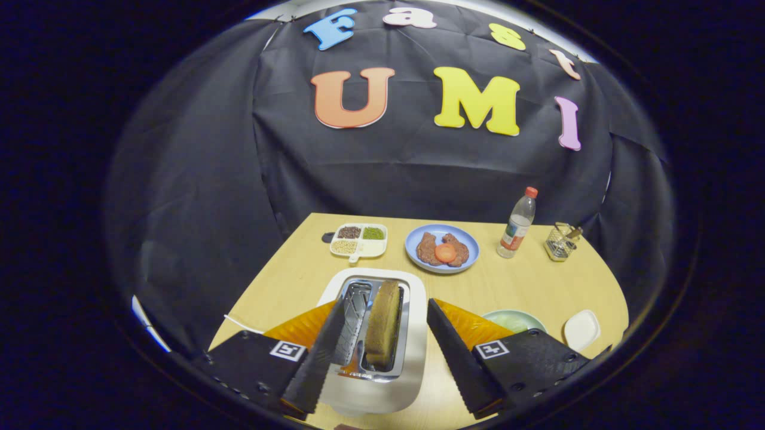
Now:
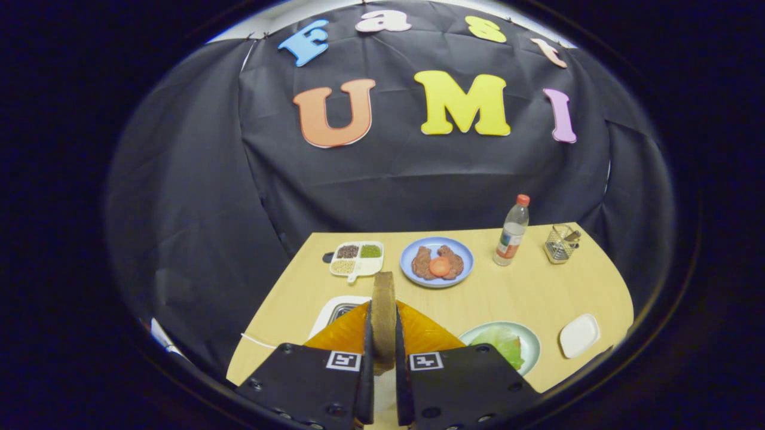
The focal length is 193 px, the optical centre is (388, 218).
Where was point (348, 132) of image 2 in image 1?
[362, 115]
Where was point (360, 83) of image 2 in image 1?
[380, 71]
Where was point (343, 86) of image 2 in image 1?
[363, 72]
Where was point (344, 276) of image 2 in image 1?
[345, 256]
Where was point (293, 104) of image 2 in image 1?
[310, 84]
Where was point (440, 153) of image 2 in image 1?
[449, 145]
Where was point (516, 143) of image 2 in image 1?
[523, 144]
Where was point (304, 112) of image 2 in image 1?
[320, 92]
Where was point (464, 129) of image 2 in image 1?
[475, 125]
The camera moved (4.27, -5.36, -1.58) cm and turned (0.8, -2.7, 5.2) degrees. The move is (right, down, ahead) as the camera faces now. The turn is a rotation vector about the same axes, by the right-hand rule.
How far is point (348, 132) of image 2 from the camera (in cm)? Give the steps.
In image 1: (362, 115)
Lens distortion: too large to triangulate
Depth ≈ 64.3 cm
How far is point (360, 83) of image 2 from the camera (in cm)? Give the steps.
In image 1: (380, 71)
Lens distortion: too large to triangulate
Depth ≈ 54.4 cm
